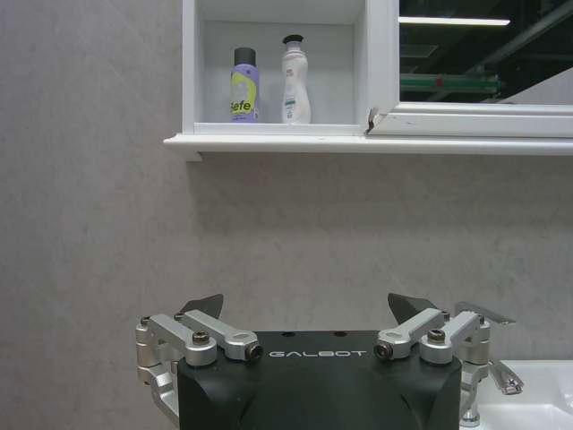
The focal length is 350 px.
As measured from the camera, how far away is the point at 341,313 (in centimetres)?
63.4

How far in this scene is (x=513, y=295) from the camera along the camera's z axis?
649mm

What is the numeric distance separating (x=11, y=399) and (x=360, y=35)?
0.87 metres

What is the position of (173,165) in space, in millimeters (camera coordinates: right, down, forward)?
(-202, -97, 620)

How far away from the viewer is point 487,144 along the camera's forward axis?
52.0 centimetres

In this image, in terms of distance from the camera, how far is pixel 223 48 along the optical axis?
621 mm

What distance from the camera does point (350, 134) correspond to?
0.53 meters

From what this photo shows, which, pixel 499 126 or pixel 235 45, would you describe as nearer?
pixel 499 126

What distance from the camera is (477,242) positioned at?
0.65 metres

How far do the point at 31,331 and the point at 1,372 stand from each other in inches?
3.44

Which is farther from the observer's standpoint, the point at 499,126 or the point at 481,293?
the point at 481,293

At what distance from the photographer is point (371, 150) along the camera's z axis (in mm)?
514

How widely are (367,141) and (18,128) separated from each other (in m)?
0.60

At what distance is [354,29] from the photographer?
616 millimetres

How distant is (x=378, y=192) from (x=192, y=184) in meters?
0.33

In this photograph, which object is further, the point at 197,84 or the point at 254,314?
the point at 254,314

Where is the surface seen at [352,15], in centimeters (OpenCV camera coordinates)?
(11.2, -35.2, 59.8)

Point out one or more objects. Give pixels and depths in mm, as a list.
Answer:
- purple bottle [244, 86]: 535 mm
